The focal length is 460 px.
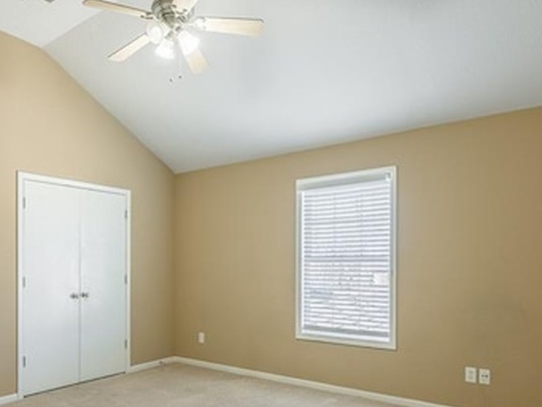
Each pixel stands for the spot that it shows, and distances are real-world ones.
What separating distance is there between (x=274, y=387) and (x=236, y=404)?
74 centimetres

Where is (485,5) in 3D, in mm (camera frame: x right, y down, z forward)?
(1291, -1202, 3251)

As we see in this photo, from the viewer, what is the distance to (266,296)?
520cm

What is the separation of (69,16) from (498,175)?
381cm

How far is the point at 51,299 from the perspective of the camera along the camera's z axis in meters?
4.36

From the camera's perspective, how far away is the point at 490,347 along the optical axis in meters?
3.96

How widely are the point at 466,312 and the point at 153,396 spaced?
2898 mm

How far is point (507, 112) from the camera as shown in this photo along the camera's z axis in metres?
4.12

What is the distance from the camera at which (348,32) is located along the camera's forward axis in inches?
142

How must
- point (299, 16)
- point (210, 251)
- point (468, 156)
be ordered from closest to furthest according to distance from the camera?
1. point (299, 16)
2. point (468, 156)
3. point (210, 251)

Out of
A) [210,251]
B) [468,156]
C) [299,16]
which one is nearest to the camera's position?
[299,16]

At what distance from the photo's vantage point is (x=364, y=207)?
15.6 ft

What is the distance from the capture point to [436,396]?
4.11m

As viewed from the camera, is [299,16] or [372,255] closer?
[299,16]

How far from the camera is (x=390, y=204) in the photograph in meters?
4.57

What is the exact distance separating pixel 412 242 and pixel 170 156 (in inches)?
118

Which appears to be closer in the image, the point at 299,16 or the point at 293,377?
the point at 299,16

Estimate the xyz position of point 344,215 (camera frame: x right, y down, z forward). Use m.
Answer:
(0.71, 0.14, 4.86)

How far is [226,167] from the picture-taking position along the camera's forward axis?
566cm

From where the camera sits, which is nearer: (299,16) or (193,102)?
(299,16)

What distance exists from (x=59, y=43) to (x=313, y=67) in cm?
242

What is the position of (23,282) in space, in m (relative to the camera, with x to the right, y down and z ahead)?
(-2.38, 0.75, 4.10)

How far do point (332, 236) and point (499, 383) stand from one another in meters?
1.92
